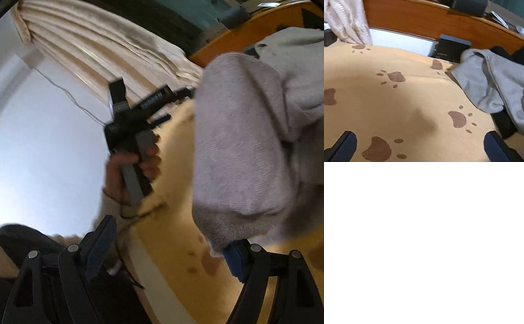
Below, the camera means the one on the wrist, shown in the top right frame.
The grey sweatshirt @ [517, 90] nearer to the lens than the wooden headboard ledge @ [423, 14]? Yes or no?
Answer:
Yes
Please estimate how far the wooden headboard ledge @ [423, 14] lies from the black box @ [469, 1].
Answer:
13.1 cm
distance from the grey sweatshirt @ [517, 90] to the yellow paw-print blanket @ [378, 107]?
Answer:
30.1 cm
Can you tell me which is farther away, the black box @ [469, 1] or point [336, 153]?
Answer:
The black box @ [469, 1]
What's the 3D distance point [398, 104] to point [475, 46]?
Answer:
30.7 cm
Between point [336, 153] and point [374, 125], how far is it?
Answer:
15.2 cm
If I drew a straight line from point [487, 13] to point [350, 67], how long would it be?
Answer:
45.3 cm
